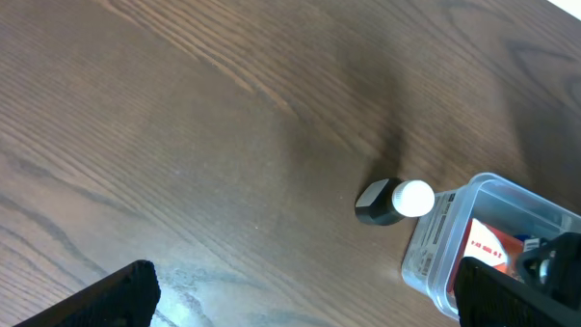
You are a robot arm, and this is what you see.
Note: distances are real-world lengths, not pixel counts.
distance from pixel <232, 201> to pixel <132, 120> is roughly 14.5 cm
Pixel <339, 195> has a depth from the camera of 36.3 cm.
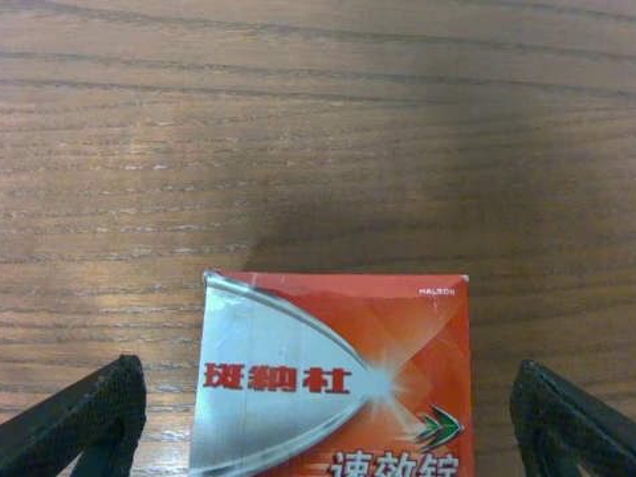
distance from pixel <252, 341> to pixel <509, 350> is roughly 8.5 cm
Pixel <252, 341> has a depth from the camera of 10.9 cm.
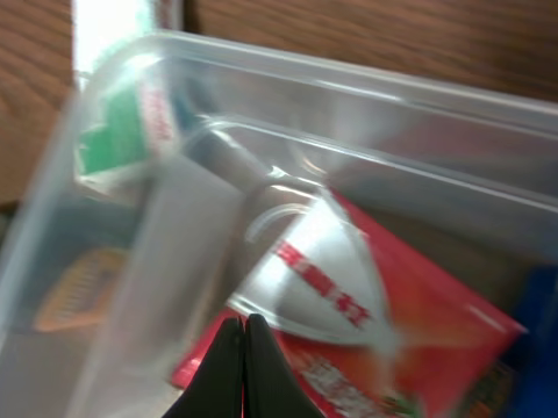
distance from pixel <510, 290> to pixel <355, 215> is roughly 6.7 cm
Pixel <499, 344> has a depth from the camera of 10.7 cm.
